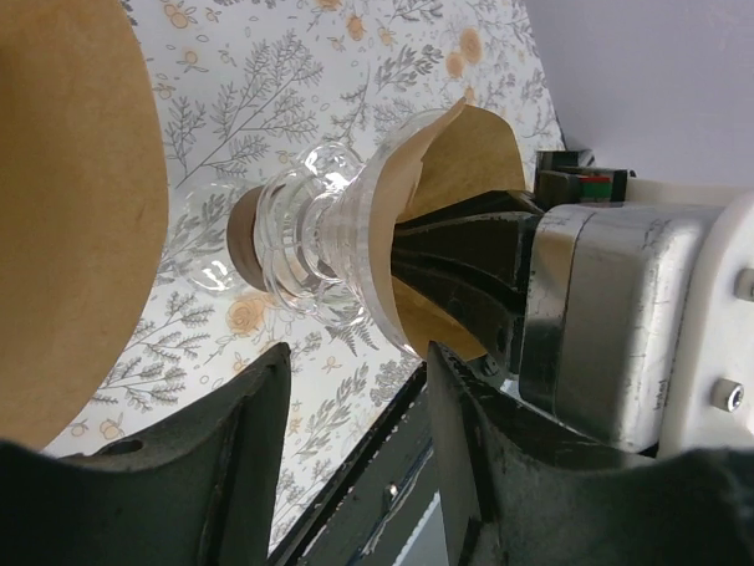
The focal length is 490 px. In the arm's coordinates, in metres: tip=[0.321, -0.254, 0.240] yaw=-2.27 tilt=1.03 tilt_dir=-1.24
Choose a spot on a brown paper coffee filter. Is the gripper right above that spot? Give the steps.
Brown paper coffee filter: pixel (64, 207)
Going straight down, the gripper lands at: (356, 353)
Error right in the image ≈ -0.075 m
Error up in the image ≈ 0.041 m
Image right, in the arm's axes = (cos(yaw), sin(yaw)) = (cos(-2.27), sin(-2.27)) = (-0.644, -0.765)
Image up, in the arm's axes = (-sin(yaw), cos(yaw)) = (0.765, -0.644)
Move = error right · image right + error up · image up = -0.075 · (-0.644, -0.765) + 0.041 · (0.765, -0.644) = (0.080, 0.031) m
New position = tip + move = (0.321, -0.254) + (0.080, 0.031) = (0.401, -0.223) m
Length of the move = √(0.080² + 0.031²) = 0.086 m
Lined up (within 0.02 m)? 0.086 ≥ 0.02, so no
